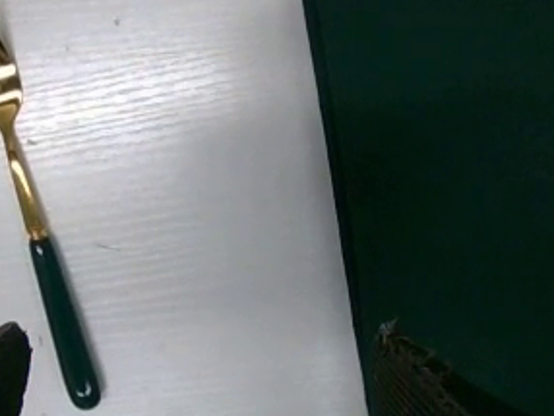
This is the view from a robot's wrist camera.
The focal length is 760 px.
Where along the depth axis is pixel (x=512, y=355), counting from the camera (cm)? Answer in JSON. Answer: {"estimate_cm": 34.5}
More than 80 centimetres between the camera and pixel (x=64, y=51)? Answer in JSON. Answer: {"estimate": false}
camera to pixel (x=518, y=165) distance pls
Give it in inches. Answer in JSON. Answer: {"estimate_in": 13.0}
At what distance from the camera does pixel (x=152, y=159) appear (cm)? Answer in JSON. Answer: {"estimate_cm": 33.3}
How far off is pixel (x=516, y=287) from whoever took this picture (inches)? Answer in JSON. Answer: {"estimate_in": 13.4}
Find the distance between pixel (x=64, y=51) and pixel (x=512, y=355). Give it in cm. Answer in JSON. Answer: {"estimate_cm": 23.8}
